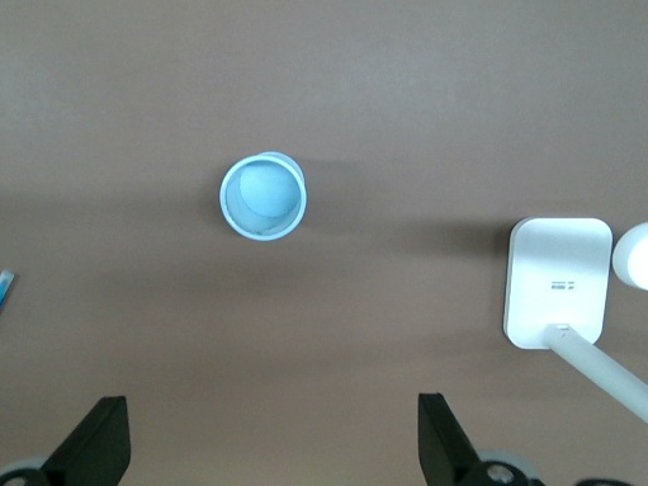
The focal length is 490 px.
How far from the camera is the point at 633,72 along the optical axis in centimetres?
56.9

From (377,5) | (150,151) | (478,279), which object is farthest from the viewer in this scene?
(478,279)

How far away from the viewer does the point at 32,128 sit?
0.58 metres

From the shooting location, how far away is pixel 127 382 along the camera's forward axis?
25.94 inches

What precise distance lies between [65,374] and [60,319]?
0.08 metres

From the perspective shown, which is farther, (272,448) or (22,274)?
(272,448)

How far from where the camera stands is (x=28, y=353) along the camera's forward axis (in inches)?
25.56

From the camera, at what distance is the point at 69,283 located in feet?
2.06

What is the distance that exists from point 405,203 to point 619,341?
1.095 feet

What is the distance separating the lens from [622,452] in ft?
2.24

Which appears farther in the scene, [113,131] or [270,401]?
[270,401]

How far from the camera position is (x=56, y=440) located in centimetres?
68.0

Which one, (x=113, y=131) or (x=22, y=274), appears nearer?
(x=113, y=131)

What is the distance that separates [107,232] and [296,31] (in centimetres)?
34.0

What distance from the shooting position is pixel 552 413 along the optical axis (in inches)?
26.33

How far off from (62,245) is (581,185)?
25.58 inches

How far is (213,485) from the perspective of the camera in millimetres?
695

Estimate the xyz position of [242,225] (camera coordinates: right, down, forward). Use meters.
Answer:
(-0.088, -0.020, 0.530)

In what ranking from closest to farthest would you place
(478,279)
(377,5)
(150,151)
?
(377,5) < (150,151) < (478,279)

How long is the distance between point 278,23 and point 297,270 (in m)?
0.30

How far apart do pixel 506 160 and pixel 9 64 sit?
60.8 centimetres

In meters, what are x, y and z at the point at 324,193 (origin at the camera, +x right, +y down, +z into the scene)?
(0.000, -0.061, 0.600)

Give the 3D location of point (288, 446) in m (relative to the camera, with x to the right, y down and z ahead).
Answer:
(-0.049, 0.278, 0.680)
